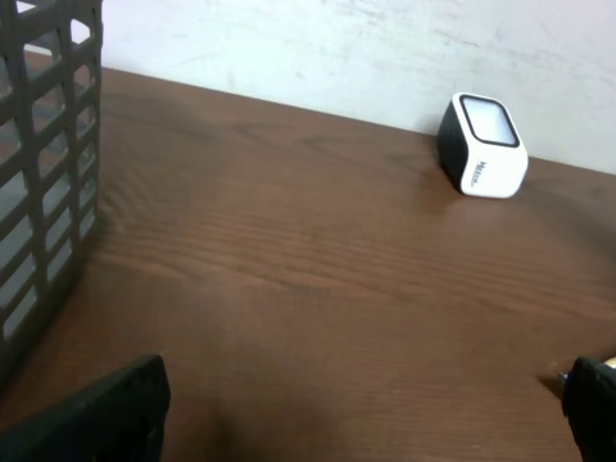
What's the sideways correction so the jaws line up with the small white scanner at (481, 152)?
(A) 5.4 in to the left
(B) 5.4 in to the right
(B) 5.4 in to the right
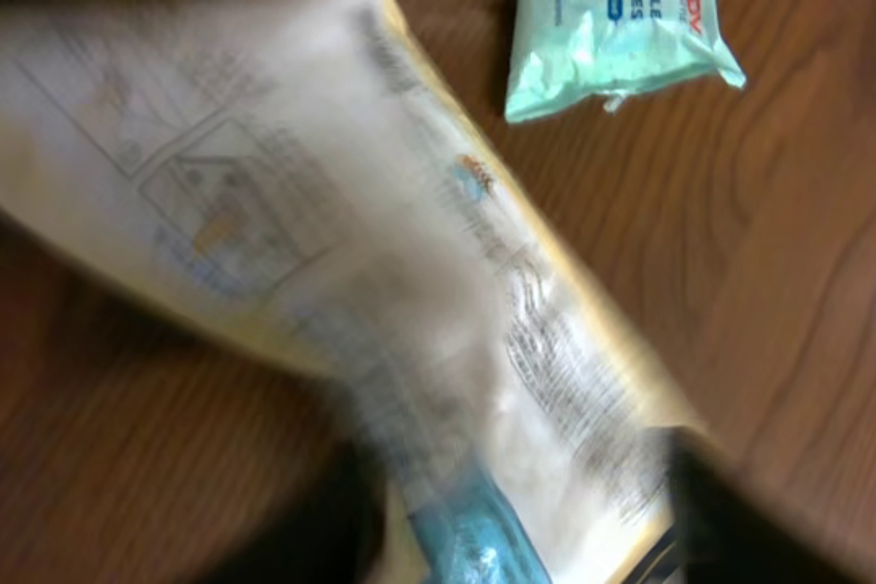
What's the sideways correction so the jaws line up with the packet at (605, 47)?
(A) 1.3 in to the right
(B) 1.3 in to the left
(A) 1.3 in to the right
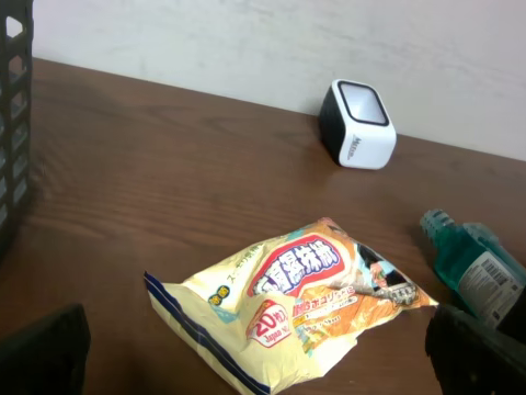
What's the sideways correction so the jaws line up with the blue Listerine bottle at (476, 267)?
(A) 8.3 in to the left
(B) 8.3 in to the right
(B) 8.3 in to the right
